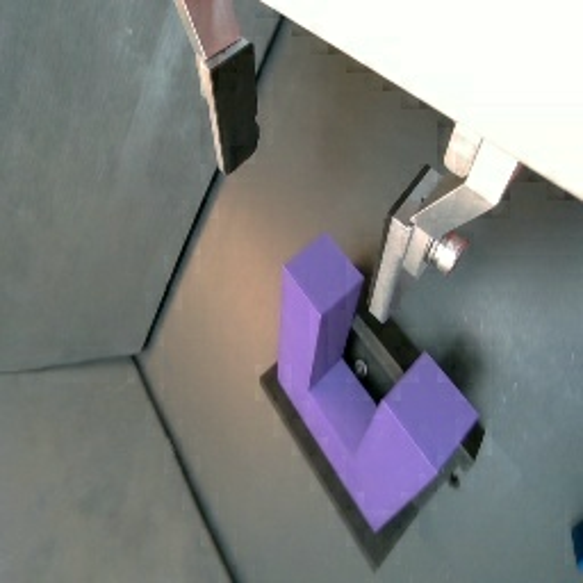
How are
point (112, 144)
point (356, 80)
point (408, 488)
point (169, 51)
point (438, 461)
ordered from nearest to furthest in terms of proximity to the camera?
point (438, 461)
point (408, 488)
point (356, 80)
point (169, 51)
point (112, 144)

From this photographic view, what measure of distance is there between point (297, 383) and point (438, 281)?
10.4cm

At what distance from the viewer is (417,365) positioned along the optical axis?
0.161m

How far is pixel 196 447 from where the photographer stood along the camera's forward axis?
1.177ft

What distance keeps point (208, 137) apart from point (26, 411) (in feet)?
1.006

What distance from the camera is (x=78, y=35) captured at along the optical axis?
0.296 meters

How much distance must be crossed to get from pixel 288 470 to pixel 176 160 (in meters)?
0.231

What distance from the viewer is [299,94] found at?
290 millimetres

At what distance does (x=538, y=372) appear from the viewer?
19.8 centimetres

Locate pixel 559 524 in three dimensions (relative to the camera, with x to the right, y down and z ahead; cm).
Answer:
(14.9, 9.6, 19.2)

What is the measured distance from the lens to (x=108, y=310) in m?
0.383

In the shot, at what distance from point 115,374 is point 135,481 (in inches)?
3.89

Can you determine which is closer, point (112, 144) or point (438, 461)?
point (438, 461)

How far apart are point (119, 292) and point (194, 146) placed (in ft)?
0.479

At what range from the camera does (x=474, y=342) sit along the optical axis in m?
0.216

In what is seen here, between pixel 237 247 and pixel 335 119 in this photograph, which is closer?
pixel 335 119

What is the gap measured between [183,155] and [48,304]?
199mm

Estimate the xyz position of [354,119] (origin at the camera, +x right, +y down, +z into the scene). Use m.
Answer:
(0.051, -0.095, 0.263)

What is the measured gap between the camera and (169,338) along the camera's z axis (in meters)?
0.384

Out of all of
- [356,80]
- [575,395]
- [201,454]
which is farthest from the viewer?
[201,454]

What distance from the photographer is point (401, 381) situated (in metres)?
0.157

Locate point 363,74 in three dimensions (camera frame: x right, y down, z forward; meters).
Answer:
(0.057, -0.119, 0.259)

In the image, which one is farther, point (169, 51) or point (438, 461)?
point (169, 51)
